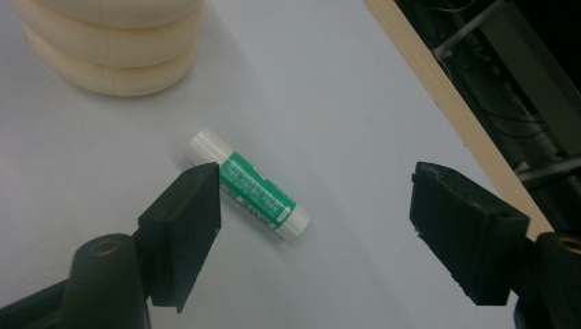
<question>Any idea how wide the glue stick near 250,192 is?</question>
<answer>To fit around the glue stick near 250,192, the fingers should spread 2.3 centimeters.</answer>
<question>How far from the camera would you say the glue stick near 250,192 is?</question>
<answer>The distance between the lens and the glue stick near 250,192 is 19.7 centimeters.</answer>
